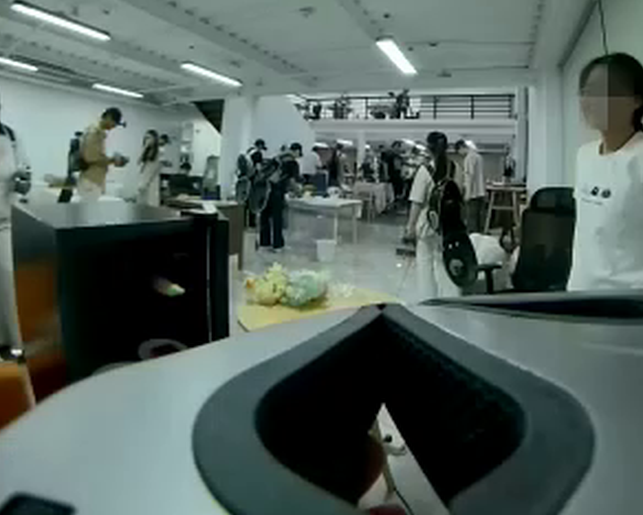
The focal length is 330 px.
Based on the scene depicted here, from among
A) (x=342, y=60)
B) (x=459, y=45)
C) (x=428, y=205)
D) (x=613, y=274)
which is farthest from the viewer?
(x=342, y=60)

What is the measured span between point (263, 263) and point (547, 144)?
3690mm

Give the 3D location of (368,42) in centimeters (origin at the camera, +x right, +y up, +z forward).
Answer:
(54.2, 264.7, 352.2)

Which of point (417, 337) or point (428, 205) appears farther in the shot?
point (428, 205)

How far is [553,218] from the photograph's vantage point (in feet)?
6.025

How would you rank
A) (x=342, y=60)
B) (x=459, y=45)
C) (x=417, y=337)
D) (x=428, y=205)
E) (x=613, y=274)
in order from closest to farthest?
(x=417, y=337)
(x=613, y=274)
(x=428, y=205)
(x=459, y=45)
(x=342, y=60)

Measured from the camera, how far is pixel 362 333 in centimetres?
10.7

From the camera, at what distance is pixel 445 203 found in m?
2.455

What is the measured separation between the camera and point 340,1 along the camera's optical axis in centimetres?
238.4

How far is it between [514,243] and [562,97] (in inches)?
71.77

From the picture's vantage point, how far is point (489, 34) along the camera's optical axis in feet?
9.412

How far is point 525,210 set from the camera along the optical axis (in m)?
2.030

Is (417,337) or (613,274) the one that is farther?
(613,274)

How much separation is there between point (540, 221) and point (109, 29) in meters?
5.420

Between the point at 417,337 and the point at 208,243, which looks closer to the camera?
the point at 417,337

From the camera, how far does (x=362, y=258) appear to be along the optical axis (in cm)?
448.9

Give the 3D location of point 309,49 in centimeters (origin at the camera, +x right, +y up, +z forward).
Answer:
(-24.9, 284.5, 402.5)

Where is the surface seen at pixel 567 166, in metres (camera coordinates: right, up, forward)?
(2.632, 0.829, 2.912)

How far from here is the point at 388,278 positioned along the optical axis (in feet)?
12.474

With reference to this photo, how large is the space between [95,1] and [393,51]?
3473 millimetres

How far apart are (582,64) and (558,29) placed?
0.412 m

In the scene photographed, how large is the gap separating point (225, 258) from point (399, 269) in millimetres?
3403

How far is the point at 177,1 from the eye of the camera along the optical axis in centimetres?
278.8
